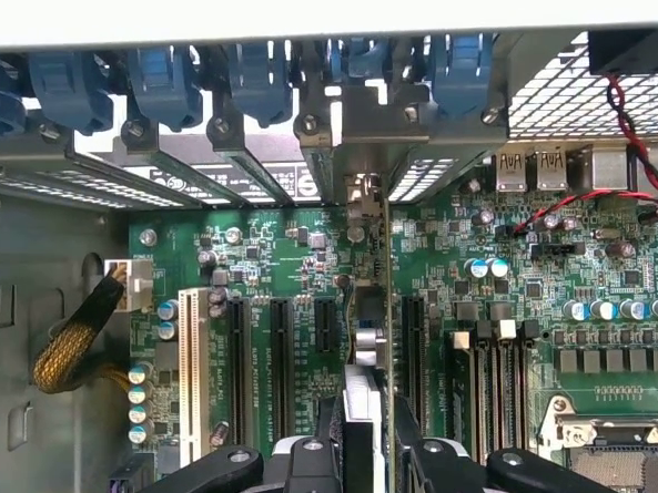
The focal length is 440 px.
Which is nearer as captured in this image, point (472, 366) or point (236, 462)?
point (236, 462)

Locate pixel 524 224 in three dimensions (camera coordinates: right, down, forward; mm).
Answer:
(84, -10, 186)

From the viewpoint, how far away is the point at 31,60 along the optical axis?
8.6 cm

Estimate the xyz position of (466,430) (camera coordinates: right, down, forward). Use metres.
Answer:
(0.064, 0.085, 0.201)

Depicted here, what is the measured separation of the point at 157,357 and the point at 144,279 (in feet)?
0.12

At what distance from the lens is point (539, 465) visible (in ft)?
0.32

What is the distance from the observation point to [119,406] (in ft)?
0.69

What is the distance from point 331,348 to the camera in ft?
0.67

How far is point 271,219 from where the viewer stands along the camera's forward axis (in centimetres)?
21.1

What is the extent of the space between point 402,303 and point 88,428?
0.15 m

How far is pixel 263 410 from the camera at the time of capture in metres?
0.21

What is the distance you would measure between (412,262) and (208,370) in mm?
110

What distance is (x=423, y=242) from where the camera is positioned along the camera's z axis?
0.21 m

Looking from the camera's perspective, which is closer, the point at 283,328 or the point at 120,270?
the point at 120,270

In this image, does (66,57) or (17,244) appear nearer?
(66,57)

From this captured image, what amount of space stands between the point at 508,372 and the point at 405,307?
57 millimetres

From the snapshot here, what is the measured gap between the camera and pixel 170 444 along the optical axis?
8.15 inches

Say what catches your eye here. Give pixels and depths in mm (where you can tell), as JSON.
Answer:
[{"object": "green motherboard", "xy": [265, 253], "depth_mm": 211}, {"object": "gpu", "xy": [363, 419]}]
